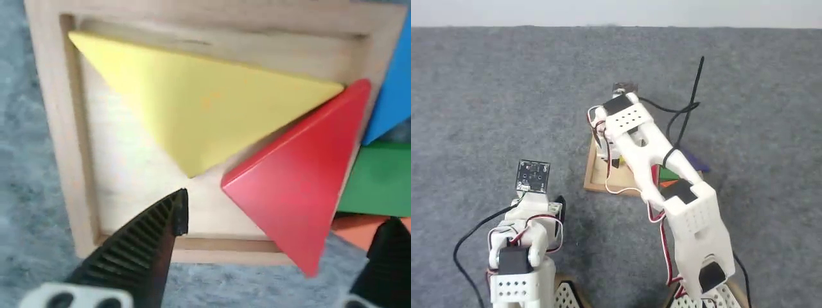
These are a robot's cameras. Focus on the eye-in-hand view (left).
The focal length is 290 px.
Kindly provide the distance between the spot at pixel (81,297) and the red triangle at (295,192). The real-world distance between the spot at pixel (81,297) and the red triangle at (295,192) is approximately 90 millimeters.
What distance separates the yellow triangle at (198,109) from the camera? From the viewpoint of this photo, the yellow triangle at (198,109) is 115 millimeters away.
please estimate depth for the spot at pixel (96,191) Seen from the camera, the spot at pixel (96,191) lies at a depth of 140 millimeters.
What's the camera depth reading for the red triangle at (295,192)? Measured from the camera, the red triangle at (295,192) is 126 millimeters away.
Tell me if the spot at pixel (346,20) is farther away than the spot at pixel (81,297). Yes
